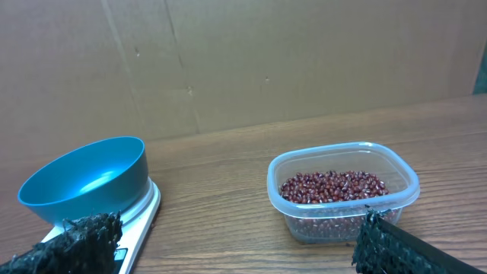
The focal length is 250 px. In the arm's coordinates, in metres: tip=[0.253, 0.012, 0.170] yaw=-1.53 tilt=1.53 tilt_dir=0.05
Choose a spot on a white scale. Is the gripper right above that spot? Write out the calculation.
White scale: pixel (138, 216)
Going straight down, the gripper lands: below the image
Error right in the image ≈ -0.179 m
Error up in the image ≈ 0.191 m
Image right, in the arm's axes = (cos(yaw), sin(yaw)) = (cos(-1.53), sin(-1.53)) = (0.041, -0.999)
Image up, in the arm's axes = (-sin(yaw), cos(yaw)) = (0.999, 0.041)
Move = error right × image right + error up × image up = -0.179 × (0.041, -0.999) + 0.191 × (0.999, 0.041) = (0.183, 0.187) m
New position = tip + move = (0.253, 0.012) + (0.183, 0.187) = (0.436, 0.199) m
Distance to move = √(0.183² + 0.187²) = 0.262 m
Lined up (within 0.02 m)? 0.262 ≥ 0.02, so no
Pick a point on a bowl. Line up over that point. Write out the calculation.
Bowl: pixel (322, 223)
Going straight down, the gripper lands: below the image
Error right in the image ≈ 0.061 m
Error up in the image ≈ 0.119 m
Image right, in the arm's axes = (cos(yaw), sin(yaw)) = (cos(-1.53), sin(-1.53)) = (0.041, -0.999)
Image up, in the arm's axes = (-sin(yaw), cos(yaw)) = (0.999, 0.041)
Move = error right × image right + error up × image up = 0.061 × (0.041, -0.999) + 0.119 × (0.999, 0.041) = (0.121, -0.056) m
New position = tip + move = (0.253, 0.012) + (0.121, -0.056) = (0.374, -0.044) m
Distance to move = √(0.121² + (-0.056)²) = 0.133 m
Already lined up (within 0.02 m)? 0.133 ≥ 0.02, so no
